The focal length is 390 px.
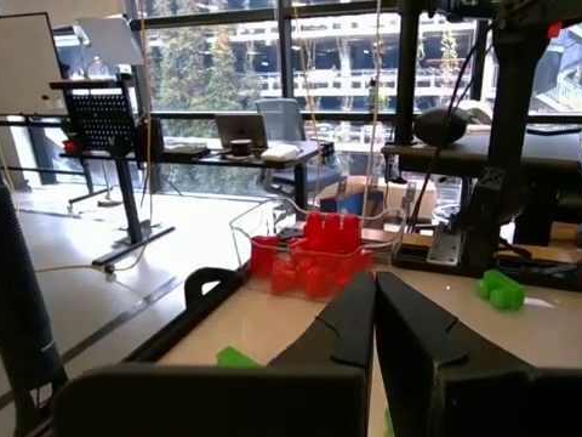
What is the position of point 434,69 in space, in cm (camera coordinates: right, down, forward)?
(106.9, -110.4, 282.4)

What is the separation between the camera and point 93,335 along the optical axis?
1990mm

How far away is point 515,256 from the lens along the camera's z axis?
2.081ft

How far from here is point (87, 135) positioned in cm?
238.1

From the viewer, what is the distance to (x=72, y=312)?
221.1cm

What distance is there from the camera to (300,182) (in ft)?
7.856

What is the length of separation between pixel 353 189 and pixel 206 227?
4.095 feet

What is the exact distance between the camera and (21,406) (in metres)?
1.333

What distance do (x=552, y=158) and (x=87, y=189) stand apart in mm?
4290

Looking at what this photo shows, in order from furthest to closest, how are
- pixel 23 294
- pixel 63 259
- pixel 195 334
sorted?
pixel 63 259, pixel 23 294, pixel 195 334

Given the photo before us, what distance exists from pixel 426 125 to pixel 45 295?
2.374 m

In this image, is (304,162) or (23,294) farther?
(304,162)

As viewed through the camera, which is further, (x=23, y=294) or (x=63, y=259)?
(x=63, y=259)

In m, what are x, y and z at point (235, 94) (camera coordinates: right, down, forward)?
(-0.468, -1.078, 3.471)

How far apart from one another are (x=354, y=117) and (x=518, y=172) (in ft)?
9.163

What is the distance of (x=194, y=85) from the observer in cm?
354.0

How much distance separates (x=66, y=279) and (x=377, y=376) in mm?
2624

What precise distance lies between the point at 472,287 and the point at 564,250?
0.720 ft

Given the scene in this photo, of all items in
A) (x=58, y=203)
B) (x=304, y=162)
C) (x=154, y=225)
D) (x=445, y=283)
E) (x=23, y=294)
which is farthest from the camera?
(x=58, y=203)

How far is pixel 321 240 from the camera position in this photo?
65.0cm

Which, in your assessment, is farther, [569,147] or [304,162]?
[304,162]

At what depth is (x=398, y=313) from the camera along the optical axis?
77 millimetres

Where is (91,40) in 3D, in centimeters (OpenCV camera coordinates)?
(-166.1, -149.1, 345.6)
